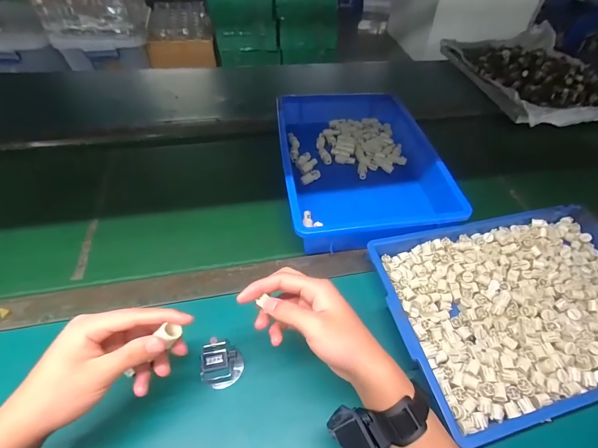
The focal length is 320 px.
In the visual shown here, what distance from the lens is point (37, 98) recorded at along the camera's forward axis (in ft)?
5.945

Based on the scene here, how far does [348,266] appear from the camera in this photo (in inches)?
20.90

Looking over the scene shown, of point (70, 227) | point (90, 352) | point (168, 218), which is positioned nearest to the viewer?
point (90, 352)

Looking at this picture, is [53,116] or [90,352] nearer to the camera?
[90,352]

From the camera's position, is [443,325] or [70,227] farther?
[70,227]

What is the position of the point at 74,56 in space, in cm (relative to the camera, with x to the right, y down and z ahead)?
(-122.3, -91.5, 192.2)

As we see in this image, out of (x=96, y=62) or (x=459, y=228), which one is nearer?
(x=459, y=228)

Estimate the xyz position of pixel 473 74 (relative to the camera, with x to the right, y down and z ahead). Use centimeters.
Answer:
(53.4, -45.1, 95.9)

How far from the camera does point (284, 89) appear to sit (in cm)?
231.7

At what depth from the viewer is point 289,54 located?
7.000 ft

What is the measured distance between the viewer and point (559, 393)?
352 mm

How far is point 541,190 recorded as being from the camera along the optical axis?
74.8 centimetres

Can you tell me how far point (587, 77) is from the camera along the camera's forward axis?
0.860m

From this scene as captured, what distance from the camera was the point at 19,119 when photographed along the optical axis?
174.9cm

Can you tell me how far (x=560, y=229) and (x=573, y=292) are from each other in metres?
0.141

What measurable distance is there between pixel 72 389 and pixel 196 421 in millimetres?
149

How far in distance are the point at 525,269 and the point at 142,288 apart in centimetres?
59.3

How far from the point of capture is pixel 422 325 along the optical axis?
413 millimetres

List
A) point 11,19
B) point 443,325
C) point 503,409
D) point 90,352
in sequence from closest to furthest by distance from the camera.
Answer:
point 90,352, point 503,409, point 443,325, point 11,19

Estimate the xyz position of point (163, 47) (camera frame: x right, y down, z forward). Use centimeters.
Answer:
(-77.4, -101.8, 198.8)

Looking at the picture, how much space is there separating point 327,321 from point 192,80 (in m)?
2.117

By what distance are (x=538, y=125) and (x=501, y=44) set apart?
0.515m

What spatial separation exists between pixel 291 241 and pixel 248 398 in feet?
1.141
